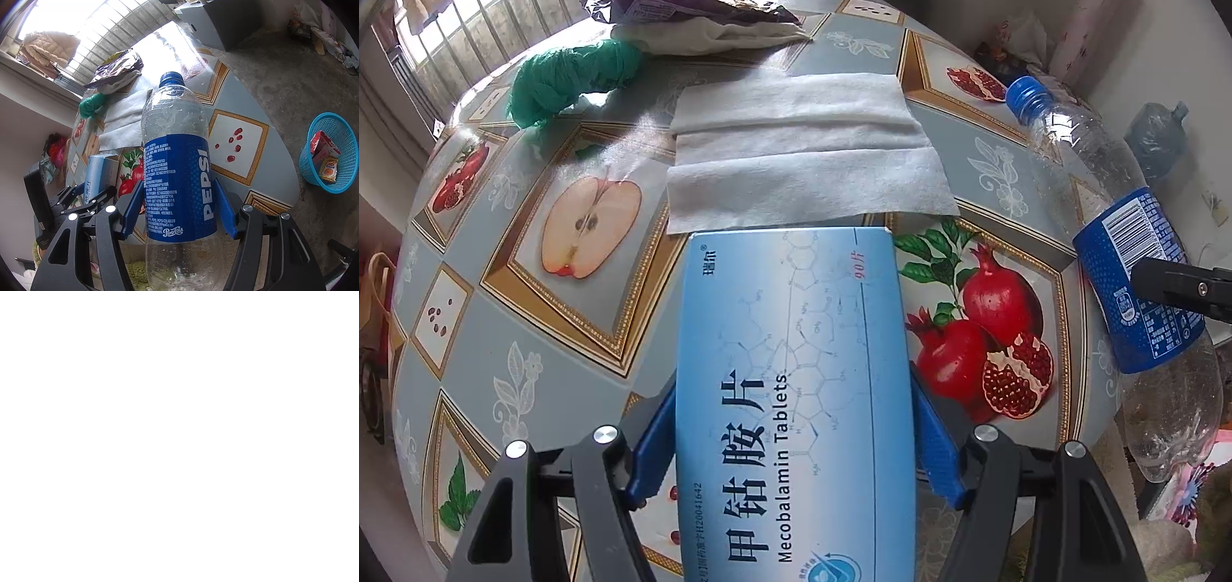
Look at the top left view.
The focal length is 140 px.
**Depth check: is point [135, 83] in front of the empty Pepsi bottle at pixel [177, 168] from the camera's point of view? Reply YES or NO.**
NO.

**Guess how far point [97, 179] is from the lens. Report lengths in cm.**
19.8

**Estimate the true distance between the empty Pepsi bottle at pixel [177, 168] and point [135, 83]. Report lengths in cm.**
26.8

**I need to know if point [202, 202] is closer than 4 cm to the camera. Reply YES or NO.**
NO.

